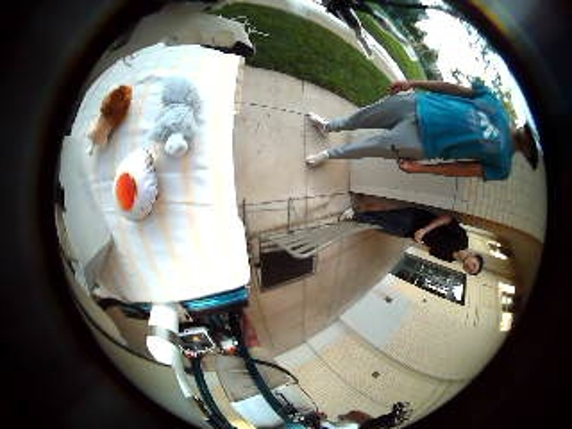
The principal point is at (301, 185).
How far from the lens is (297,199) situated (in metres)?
1.244

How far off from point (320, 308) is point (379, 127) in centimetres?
249.7

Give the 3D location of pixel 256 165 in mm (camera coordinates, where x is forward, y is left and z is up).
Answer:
(1005, 331, 252)

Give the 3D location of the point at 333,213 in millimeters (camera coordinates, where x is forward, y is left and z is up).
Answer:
(1535, -402, -187)

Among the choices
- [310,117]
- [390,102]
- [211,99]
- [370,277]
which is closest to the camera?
[211,99]

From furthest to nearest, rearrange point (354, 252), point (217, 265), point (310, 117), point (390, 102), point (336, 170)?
point (354, 252)
point (336, 170)
point (310, 117)
point (390, 102)
point (217, 265)

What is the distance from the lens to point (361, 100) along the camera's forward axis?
1596mm

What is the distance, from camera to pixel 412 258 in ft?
11.821

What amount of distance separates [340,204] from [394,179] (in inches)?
26.48

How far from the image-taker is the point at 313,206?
1.355 metres

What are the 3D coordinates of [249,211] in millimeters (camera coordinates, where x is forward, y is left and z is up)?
(1022, 391, -112)

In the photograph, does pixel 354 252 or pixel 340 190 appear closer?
pixel 340 190

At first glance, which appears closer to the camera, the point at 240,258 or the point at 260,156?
the point at 240,258

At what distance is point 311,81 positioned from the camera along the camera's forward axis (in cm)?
112.9

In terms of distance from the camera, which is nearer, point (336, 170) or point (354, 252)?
point (336, 170)

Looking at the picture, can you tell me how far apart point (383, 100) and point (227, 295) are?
124.4cm

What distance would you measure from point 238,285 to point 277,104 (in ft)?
4.115

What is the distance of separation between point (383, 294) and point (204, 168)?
4217 mm

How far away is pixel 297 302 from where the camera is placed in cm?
146.9

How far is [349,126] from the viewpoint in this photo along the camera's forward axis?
37.97 inches

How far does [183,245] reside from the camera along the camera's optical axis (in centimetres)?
22.0

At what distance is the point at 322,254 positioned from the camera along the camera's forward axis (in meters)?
1.536

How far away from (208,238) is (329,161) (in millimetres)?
1348
